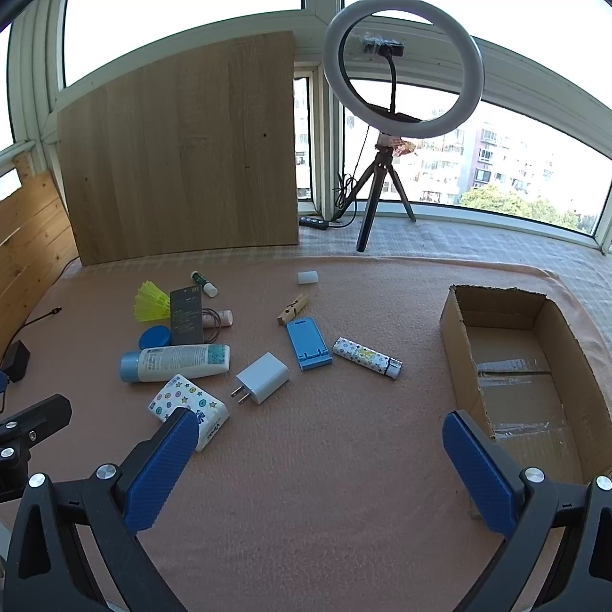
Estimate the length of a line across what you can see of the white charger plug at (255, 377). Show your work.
Real size ≈ 3.8 cm
Edge pixels: (247, 367), (270, 394)
Size in pixels = √((270 − 247)² + (394 − 367)²) = 35 px
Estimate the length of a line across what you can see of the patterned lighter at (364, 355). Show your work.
Real size ≈ 8.1 cm
Edge pixels: (335, 343), (400, 371)
Size in pixels = √((400 − 335)² + (371 − 343)²) = 71 px
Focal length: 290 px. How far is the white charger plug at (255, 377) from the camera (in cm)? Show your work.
Depth = focal length × real size ÷ size in pixels = 290 × 3.8 ÷ 35 = 31.5 cm
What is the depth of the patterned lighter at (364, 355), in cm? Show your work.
Depth = focal length × real size ÷ size in pixels = 290 × 8.1 ÷ 71 = 33.1 cm
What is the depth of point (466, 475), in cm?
7.9
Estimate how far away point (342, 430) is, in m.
0.272
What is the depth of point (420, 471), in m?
0.237
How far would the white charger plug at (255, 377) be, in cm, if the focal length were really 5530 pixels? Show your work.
Depth = focal length × real size ÷ size in pixels = 5530 × 3.8 ÷ 35 = 600.4 cm
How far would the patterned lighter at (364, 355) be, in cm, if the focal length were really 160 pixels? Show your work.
Depth = focal length × real size ÷ size in pixels = 160 × 8.1 ÷ 71 = 18.3 cm
